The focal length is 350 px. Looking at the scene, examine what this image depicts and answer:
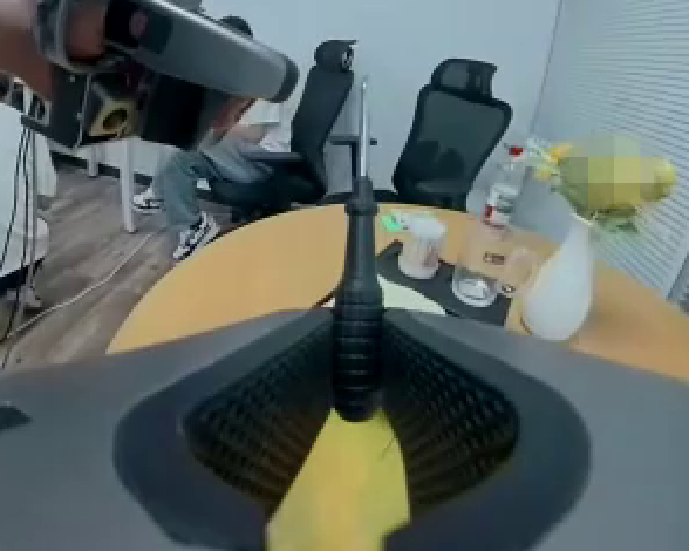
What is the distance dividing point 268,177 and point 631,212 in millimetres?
1454

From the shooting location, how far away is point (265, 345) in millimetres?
92

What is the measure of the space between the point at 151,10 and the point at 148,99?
0.257ft

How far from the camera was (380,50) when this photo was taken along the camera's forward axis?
1552 millimetres

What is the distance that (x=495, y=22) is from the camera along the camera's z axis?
1381 millimetres

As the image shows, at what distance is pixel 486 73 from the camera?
4.044ft

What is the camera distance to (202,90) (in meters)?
0.186

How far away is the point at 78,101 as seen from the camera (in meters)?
0.164

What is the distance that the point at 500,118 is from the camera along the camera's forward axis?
1235 mm

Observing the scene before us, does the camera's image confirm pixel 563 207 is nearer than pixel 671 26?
No

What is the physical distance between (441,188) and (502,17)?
1135 mm

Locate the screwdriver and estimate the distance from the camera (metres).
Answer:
[357, 331], 0.117 metres

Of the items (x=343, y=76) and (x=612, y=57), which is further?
(x=343, y=76)

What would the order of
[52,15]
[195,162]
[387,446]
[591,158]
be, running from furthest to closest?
[195,162] → [591,158] → [387,446] → [52,15]

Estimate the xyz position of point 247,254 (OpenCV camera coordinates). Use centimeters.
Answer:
(-17.1, -3.2, 62.8)

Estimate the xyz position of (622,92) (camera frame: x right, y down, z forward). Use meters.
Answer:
(0.939, -0.530, 0.865)

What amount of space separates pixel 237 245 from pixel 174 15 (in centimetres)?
53.5

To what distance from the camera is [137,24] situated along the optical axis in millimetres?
134
